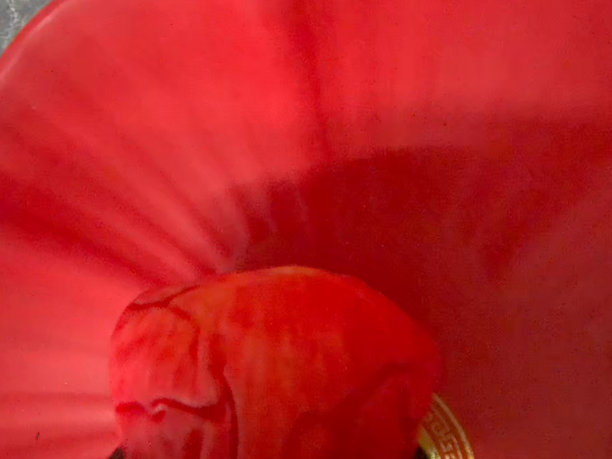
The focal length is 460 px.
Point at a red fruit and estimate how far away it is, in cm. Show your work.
Location: (278, 375)
Edge pixels: (124, 450), (414, 450)
Size in pixels = 414 - 124 = 290 px
True size ≈ 5.1 cm
Distance = focal length · true size / size in pixels = 460 · 5.1 / 290 = 8.1 cm
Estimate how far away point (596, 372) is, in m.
0.114
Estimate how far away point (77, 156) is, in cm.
11.8
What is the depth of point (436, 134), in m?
0.113
